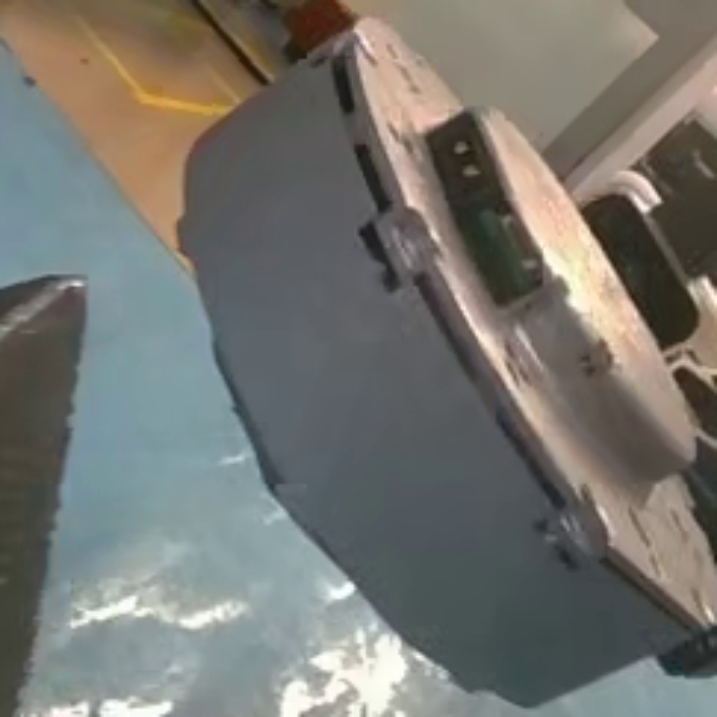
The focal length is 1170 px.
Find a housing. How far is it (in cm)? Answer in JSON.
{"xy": [458, 376], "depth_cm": 11.3}
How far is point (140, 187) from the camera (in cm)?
53.4
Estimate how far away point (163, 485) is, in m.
0.36
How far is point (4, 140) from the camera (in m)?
0.47
